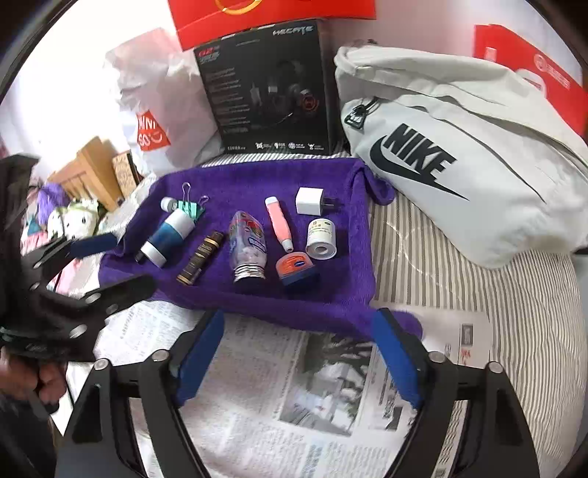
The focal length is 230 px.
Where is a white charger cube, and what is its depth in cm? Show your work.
Location: (309, 198)
Edges: (307, 215), (310, 187)
Apparent span = √((310 − 307)² + (215 − 187)²) = 28 px
Actual span ≈ 3.2 cm
Depth = focal length × actual span / apparent span = 230 × 3.2 / 28 = 26.3 cm
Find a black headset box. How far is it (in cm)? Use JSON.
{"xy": [270, 86], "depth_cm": 27.5}
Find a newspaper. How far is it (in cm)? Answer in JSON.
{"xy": [284, 402], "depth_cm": 15.3}
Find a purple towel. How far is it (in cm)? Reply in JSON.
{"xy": [337, 307], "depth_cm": 15.9}
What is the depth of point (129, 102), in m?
0.225
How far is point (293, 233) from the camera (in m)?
0.253
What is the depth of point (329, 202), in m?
0.260
